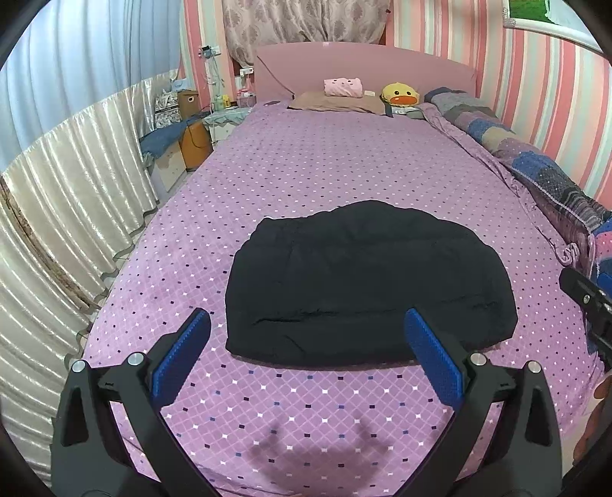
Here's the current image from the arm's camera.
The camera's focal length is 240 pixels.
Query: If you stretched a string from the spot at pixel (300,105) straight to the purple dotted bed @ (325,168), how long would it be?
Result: Just about 104.9 cm.
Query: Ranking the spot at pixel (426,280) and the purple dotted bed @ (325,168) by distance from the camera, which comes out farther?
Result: The more distant is the purple dotted bed @ (325,168).
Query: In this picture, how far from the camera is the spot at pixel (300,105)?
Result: 156.3 cm, roughly.
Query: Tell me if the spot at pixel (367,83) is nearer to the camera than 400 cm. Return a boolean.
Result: True
